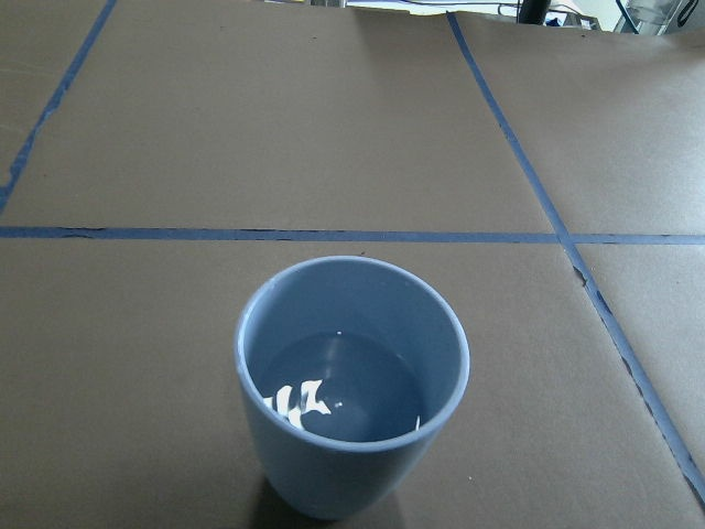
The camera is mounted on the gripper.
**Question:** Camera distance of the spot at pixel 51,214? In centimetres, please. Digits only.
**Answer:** 33.8

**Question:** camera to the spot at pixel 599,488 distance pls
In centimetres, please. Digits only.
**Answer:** 25.7

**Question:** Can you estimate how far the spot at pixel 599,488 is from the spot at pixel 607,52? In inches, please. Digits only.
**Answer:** 23.1

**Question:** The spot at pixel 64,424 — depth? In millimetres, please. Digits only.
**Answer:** 244

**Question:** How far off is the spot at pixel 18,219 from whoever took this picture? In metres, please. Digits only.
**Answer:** 0.332

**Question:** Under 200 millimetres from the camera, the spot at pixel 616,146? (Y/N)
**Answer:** N

